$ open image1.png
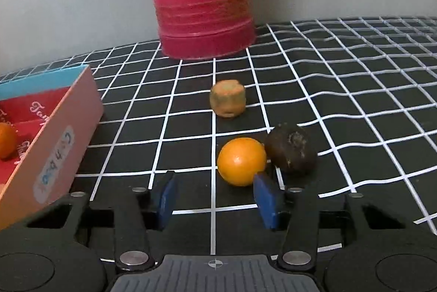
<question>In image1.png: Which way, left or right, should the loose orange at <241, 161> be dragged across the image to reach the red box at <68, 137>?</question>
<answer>left</answer>
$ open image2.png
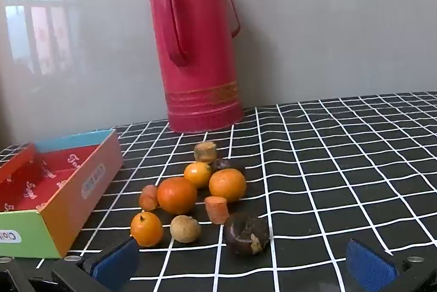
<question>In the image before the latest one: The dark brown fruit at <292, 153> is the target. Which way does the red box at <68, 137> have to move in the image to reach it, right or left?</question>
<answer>right</answer>
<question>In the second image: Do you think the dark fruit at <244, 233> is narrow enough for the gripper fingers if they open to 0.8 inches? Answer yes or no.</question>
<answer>no</answer>
